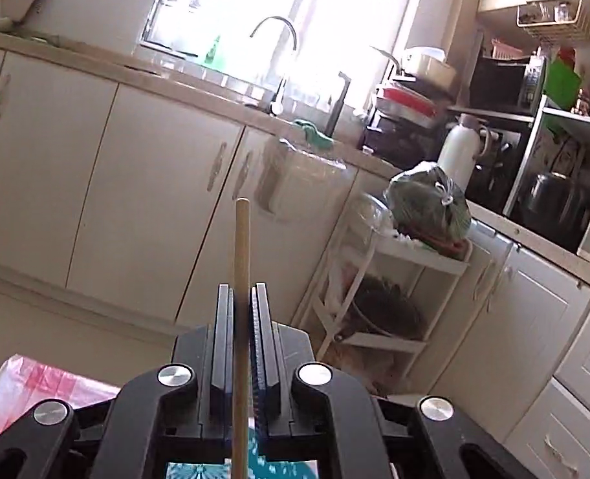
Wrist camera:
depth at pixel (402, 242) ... 100.8 centimeters
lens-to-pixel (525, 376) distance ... 85.0 centimeters
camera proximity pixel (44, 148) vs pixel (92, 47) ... pixel (44, 148)
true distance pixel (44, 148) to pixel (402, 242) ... 102.0 centimeters
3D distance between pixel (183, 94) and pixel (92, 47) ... 61.3 centimeters
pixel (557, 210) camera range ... 108.5 centimeters
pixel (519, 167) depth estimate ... 123.9 centimeters
